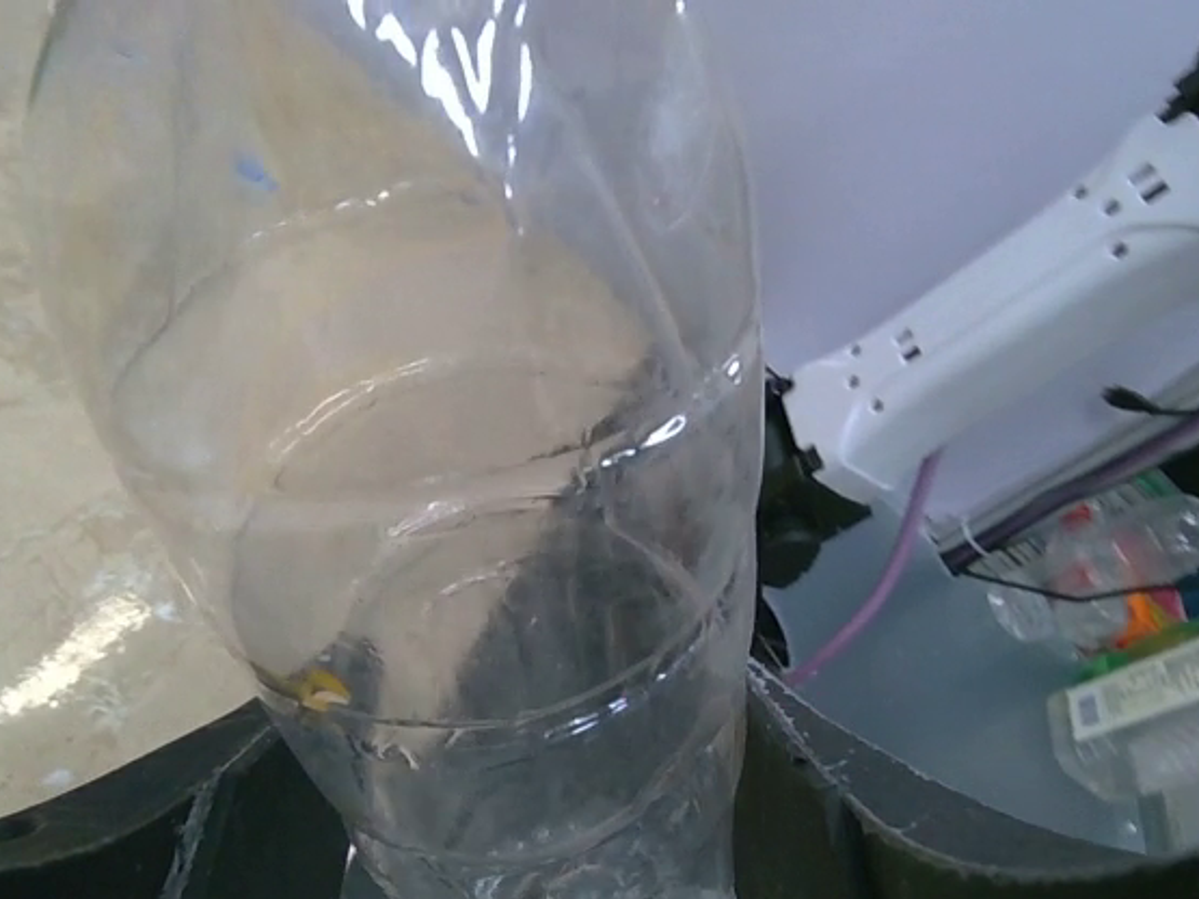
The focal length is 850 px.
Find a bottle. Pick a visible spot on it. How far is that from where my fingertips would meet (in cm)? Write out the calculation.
Where the fingertips would meet: pixel (541, 664), depth ≈ 14.8 cm
Bottle: pixel (1167, 722), depth ≈ 63.6 cm
Forward = object depth − fingertip depth = 63.6 − 14.8 = 48.8 cm
Right of the fingertips ≈ 45.1 cm
Down from the fingertips ≈ 12.6 cm
Total distance = √(forward² + right² + down²) = √(48.8² + 45.1² + 12.6²) = 67.6 cm
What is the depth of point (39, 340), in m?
0.380
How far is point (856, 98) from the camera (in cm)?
58.5
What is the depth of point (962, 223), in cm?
61.5
